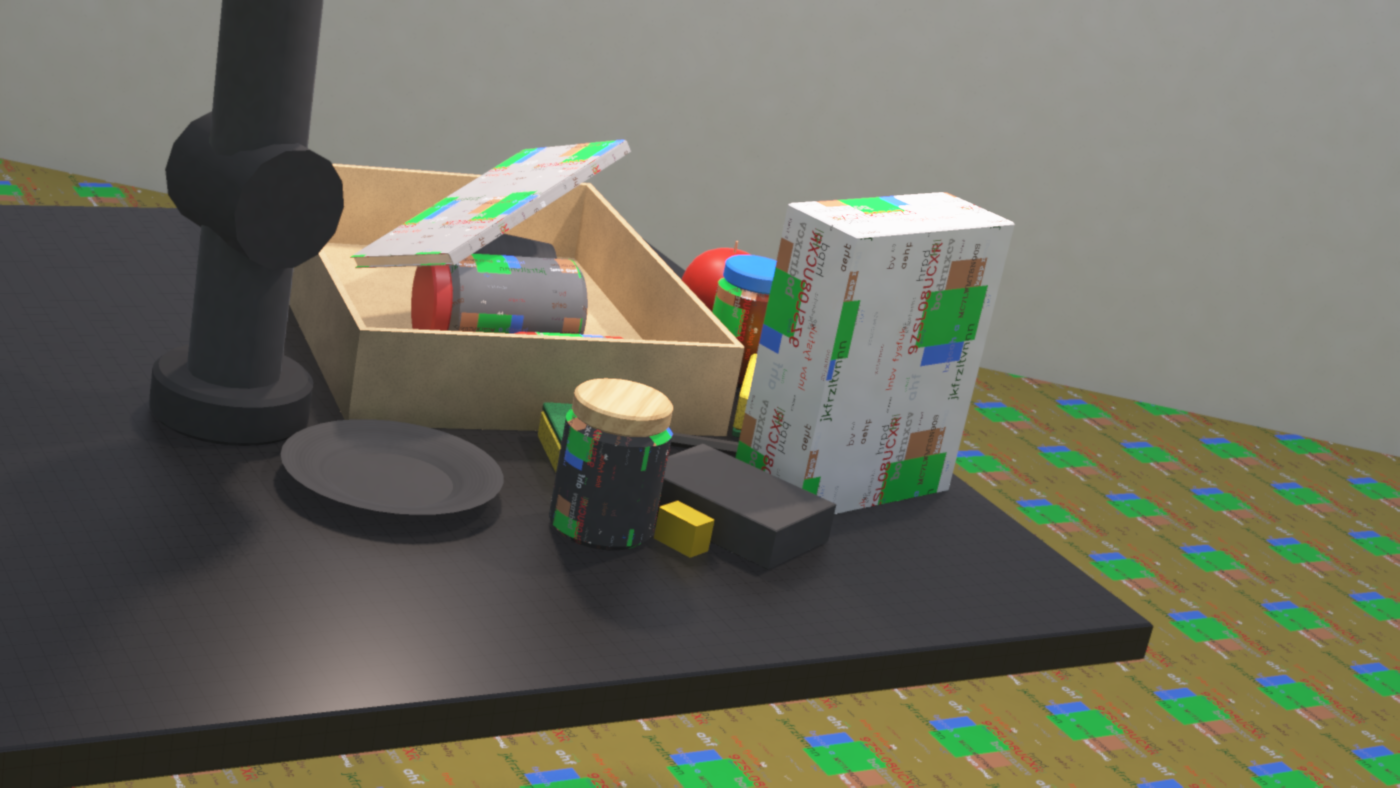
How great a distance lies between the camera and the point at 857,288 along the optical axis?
57.52 inches

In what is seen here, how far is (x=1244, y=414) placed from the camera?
13.439ft

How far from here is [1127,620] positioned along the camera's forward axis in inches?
57.84

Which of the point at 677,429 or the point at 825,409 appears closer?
the point at 825,409

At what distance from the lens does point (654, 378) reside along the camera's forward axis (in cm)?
160.5

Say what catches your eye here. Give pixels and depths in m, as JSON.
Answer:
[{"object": "box", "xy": [873, 345], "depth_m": 1.497}, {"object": "plate", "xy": [392, 466], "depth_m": 1.472}]

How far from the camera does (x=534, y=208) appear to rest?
166.9 cm

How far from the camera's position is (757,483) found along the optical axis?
1495mm

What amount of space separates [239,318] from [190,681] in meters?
0.353

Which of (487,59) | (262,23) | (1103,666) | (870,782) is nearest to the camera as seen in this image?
(262,23)

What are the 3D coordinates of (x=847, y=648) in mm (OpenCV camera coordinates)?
(95, 163, 1352)

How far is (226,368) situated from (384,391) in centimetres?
12.2

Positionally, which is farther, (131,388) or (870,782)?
(870,782)

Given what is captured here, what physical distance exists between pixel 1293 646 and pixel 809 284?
195.2 centimetres

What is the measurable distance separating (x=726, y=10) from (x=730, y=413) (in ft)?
7.921

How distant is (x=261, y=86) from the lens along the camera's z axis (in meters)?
1.390

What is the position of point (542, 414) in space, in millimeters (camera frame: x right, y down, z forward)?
(-117, 15, 1566)

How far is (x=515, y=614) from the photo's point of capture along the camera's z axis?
131.2cm
